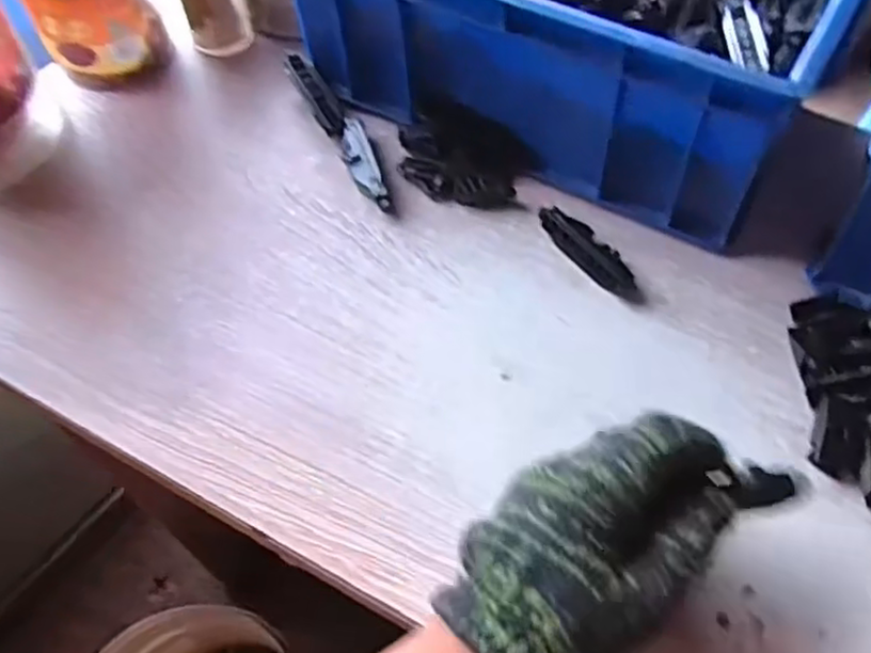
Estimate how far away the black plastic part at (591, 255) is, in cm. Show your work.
Endpoints: (539, 209), (644, 300)
Physical span ≈ 8.8 cm
Span in pixels = √((644 - 539)² + (300 - 209)²) = 139 px
Focal length ≈ 740 px
Distance from the camera = focal length × physical span / span in pixels = 740 × 8.8 / 139 = 46.8 cm
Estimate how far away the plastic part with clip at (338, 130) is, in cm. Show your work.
Endpoints: (297, 53), (396, 215)
Physical span ≈ 13.2 cm
Span in pixels = √((396 - 297)² + (215 - 53)²) = 190 px
Distance from the camera = focal length × physical span / span in pixels = 740 × 13.2 / 190 = 51.4 cm
